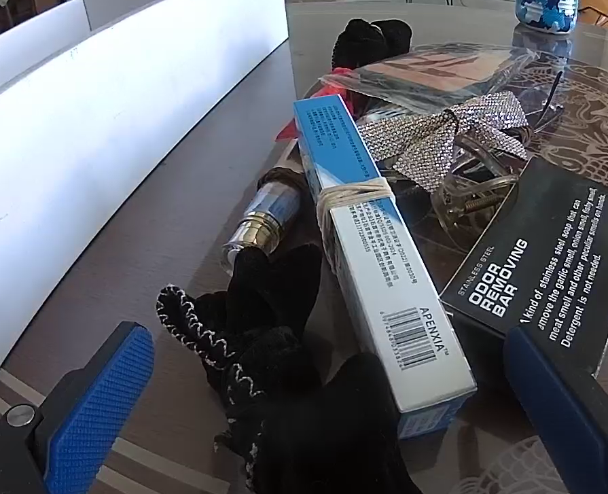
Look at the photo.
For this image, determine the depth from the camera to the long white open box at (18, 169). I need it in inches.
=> 6 inches
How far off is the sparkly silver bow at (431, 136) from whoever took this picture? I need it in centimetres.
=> 16 centimetres
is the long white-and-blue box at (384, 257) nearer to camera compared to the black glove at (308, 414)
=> No
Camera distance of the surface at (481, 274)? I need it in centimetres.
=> 13 centimetres
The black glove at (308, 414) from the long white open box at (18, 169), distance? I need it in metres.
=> 0.16 metres
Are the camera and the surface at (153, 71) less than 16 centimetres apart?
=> No
